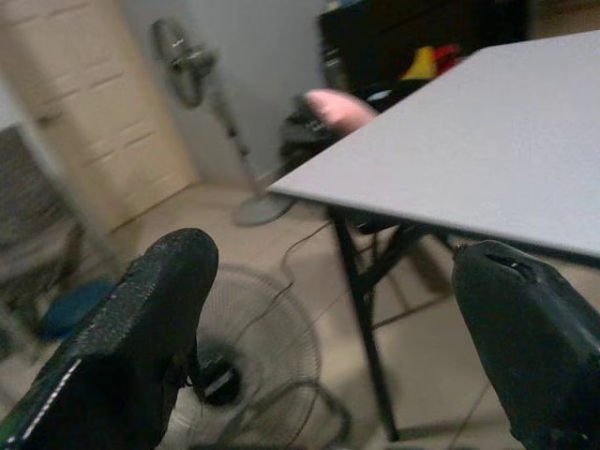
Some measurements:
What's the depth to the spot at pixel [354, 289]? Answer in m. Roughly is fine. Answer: 0.66 meters
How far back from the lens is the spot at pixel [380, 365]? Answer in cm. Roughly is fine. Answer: 74 centimeters
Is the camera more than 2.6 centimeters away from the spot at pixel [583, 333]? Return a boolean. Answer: True
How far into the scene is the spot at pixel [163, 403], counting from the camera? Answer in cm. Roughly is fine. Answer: 7 centimeters
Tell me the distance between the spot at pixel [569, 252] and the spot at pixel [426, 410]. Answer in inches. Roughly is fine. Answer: 27 inches
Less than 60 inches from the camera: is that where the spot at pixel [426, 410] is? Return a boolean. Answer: True
